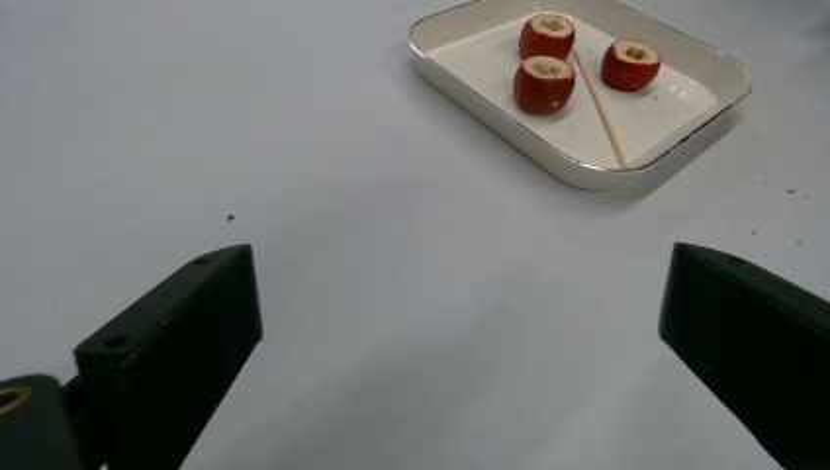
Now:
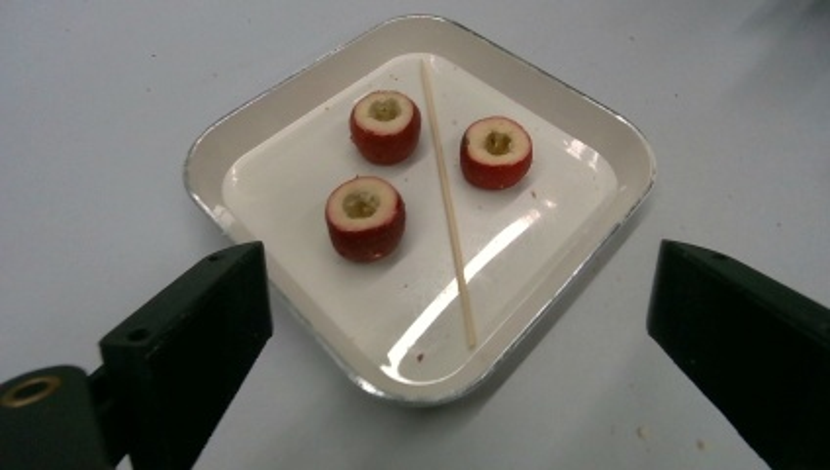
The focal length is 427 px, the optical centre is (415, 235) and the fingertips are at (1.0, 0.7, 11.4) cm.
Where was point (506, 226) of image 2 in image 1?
[637, 112]
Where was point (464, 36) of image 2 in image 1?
out of view
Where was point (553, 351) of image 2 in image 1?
[681, 183]
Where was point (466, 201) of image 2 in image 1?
[606, 95]
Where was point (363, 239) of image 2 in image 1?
[547, 89]
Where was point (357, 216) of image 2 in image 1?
[544, 73]
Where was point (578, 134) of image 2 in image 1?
[685, 70]
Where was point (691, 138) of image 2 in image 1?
[769, 85]
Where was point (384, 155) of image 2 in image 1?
[550, 54]
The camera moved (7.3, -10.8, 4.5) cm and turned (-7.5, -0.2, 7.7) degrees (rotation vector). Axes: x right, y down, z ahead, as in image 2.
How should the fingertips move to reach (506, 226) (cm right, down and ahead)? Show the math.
In image 1: (637, 112)
Lens distortion: small
With the camera's turn undone = (637, 112) rotated by (7.5, 0.2, -7.7) degrees = (627, 18)
Shift in y = 18 − 226 = -208 px
Pixels from centre = 18 − 235 = -217 px
Depth = (focal length × move down − pixels from centre × move ahead) ÷ shift = (427 × (-10.8) − (-217) × 4.5) ÷ (-208) = (-4611.6 − (-976.5)) ÷ (-208) = -3635.1 ÷ (-208) = 17.5 cm
Right of the camera = (x − centre x) × depth ÷ focal length = (506 − 415) × 17.5 ÷ 427 = 3.7 cm
Down from the camera = (y − centre y) × depth ÷ focal length = (226 − 235) × 17.5 ÷ 427 = -0.4 cm
Offset = (right, down, depth) − fingertips = (3.7, -0.4, 17.5) − (1.0, 0.7, 11.4) = (2.7, -1.1, 6.1) cm
Is that point where the fingertips would close? no
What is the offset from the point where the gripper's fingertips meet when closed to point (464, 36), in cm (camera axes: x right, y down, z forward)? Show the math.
In image 1: out of view, so can't triangulate
Depth by eye ≈ 21.1 cm
Right of the camera = (x − centre x) × depth ÷ focal length = (464 − 415) × 21.1 ÷ 427 = 2.4 cm
Down from the camera = (y − centre y) × depth ÷ focal length = (36 − 235) × 21.1 ÷ 427 = -9.8 cm
Offset = (right, down, depth) − fingertips = (2.4, -9.8, 21.1) − (1.0, 0.7, 11.4) = (1.4, -10.5, 9.7) cm
Is that point where the fingertips would close? no
